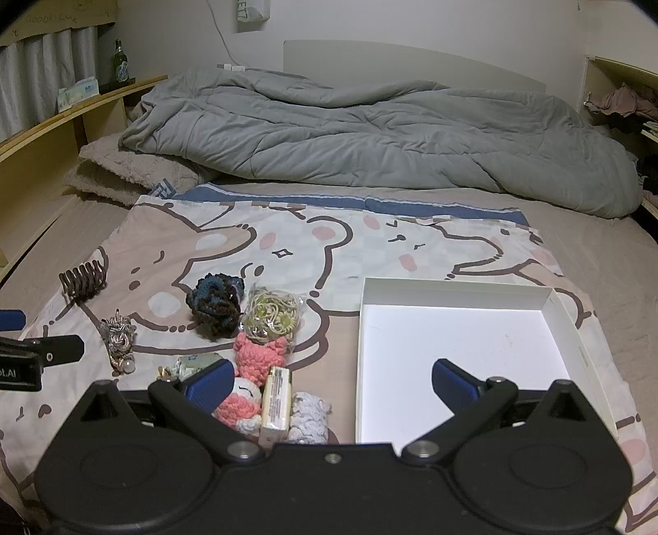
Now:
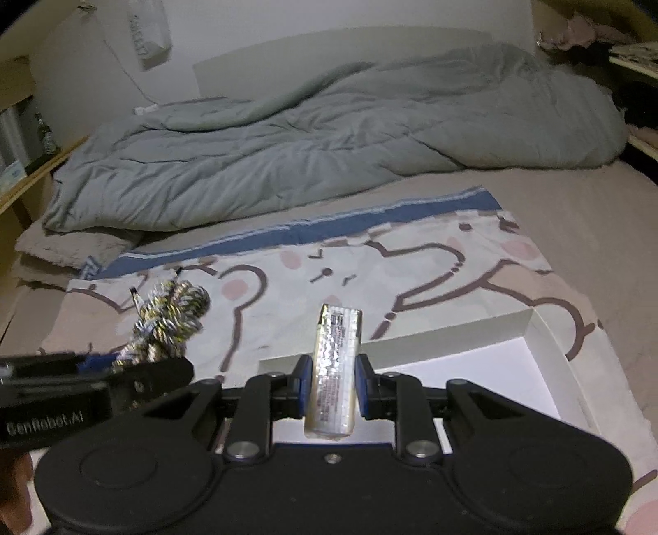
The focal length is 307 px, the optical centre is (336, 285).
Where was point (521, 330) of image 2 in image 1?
[541, 304]
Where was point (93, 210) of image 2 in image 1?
[179, 139]
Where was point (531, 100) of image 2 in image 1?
[568, 151]
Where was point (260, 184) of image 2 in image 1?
[341, 160]
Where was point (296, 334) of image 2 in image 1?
[379, 273]
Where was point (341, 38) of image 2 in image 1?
[421, 57]
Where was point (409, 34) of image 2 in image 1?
[478, 68]
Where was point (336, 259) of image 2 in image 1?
[408, 230]
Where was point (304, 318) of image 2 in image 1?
[385, 265]
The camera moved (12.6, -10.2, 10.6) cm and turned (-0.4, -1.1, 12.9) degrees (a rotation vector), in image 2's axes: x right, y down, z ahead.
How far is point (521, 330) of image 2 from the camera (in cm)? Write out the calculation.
Same point in image 1: (541, 304)
Lens distortion: too large to triangulate
Depth: about 31.2 cm
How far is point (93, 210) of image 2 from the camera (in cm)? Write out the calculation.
Same point in image 1: (179, 139)
Lens distortion: too large to triangulate
Depth: about 57.1 cm
